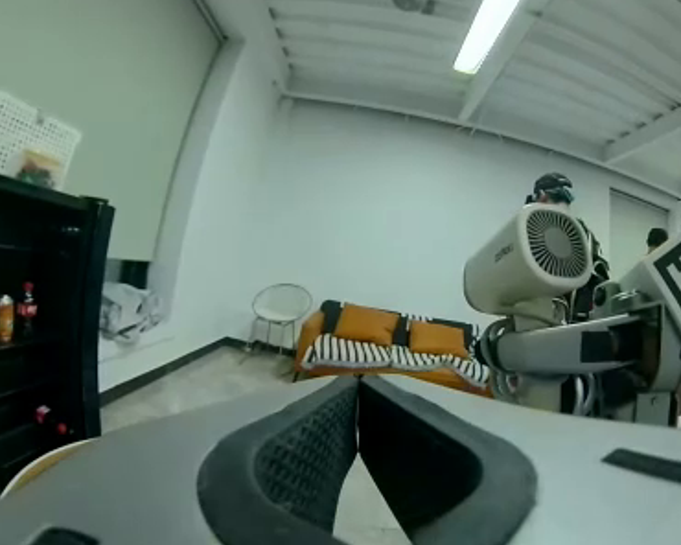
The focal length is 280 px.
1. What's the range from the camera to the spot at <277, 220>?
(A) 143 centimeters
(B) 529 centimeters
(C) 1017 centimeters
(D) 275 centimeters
(D) 275 centimeters
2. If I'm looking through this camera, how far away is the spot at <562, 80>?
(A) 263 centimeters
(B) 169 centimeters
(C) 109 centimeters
(B) 169 centimeters
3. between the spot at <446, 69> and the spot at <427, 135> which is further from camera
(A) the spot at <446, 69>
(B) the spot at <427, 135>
(B) the spot at <427, 135>
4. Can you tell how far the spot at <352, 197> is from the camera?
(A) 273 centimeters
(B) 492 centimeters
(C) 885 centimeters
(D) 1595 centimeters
(A) 273 centimeters
